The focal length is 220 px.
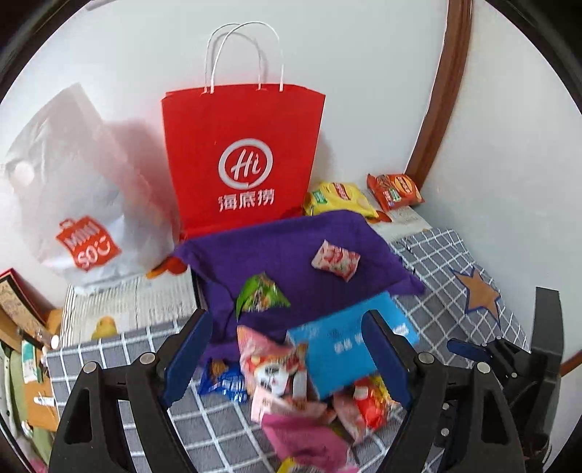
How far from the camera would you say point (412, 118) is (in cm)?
48.7

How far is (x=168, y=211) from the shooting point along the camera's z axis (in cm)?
36.1

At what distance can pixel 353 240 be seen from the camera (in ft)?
1.409

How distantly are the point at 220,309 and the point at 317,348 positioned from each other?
0.143 meters

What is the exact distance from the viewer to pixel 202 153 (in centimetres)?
27.1

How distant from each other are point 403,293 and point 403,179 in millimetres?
418

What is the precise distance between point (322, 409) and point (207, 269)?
261mm

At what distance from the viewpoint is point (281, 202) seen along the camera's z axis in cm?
39.0

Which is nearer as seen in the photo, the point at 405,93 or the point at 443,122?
the point at 405,93

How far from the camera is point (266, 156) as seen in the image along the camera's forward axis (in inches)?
12.46

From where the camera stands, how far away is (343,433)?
188mm

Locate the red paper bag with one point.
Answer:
(239, 160)

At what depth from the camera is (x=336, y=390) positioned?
0.643 feet

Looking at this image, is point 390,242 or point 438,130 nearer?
point 390,242

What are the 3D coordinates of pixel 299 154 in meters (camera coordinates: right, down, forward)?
(0.018, -0.158, 0.331)

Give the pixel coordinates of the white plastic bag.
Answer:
(83, 189)

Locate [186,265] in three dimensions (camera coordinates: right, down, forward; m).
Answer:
(-0.179, 0.020, 0.363)

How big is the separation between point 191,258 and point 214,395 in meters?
0.205

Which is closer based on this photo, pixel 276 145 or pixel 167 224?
pixel 276 145
